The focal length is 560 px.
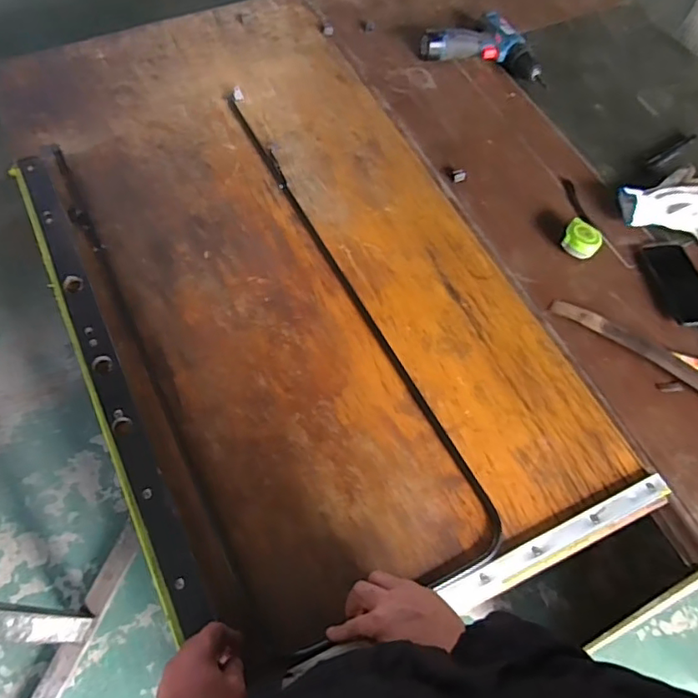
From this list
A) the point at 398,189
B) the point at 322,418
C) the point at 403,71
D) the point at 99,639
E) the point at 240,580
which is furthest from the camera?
the point at 99,639

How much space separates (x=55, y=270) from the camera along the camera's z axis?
2.725 feet

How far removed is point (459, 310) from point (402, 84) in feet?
1.630

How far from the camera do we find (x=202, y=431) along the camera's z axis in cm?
74.3

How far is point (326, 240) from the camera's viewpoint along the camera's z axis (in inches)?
35.86

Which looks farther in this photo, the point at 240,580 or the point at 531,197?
the point at 531,197

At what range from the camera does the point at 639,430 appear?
2.653 ft

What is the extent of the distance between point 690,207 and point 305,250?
0.634 meters

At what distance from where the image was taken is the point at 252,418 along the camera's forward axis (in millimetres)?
760

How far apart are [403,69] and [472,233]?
1.326 feet

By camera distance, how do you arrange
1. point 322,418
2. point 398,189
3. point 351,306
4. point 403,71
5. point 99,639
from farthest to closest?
point 99,639 → point 403,71 → point 398,189 → point 351,306 → point 322,418

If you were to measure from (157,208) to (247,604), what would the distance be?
626 mm

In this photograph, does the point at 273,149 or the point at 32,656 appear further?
the point at 32,656

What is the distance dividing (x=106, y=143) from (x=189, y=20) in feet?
1.137

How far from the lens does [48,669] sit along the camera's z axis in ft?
3.896

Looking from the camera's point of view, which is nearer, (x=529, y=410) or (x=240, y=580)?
(x=240, y=580)

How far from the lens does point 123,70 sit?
1.051 meters

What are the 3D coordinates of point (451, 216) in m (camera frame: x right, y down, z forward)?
(0.165, -0.215, 0.950)

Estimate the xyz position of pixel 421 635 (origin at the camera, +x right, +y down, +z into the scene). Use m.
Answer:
(0.071, 0.287, 0.552)

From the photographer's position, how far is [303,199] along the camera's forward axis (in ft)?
3.112

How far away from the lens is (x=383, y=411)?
2.582 feet

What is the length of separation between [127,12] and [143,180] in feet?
5.289

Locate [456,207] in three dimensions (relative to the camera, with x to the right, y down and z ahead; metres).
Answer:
(0.174, -0.232, 0.958)
